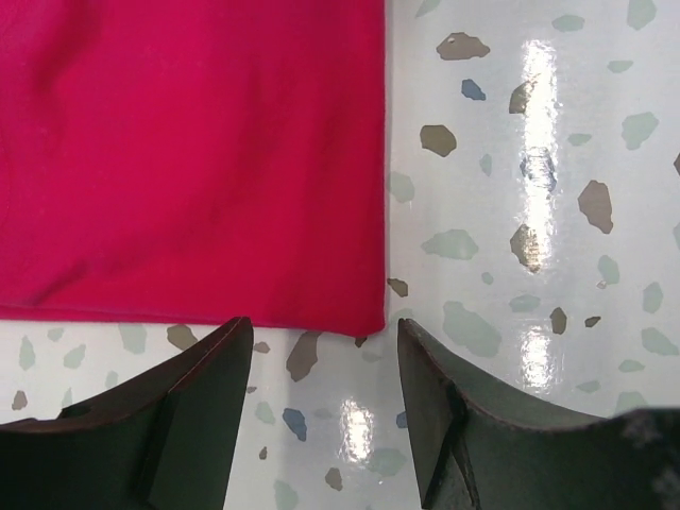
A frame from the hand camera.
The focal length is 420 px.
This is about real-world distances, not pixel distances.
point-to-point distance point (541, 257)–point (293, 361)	11.3 cm.
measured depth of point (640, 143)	15.8 cm.
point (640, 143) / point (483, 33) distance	7.6 cm.
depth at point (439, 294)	17.3 cm.
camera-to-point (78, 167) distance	19.6 cm.
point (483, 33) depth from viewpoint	16.9 cm.
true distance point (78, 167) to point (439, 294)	17.8 cm.
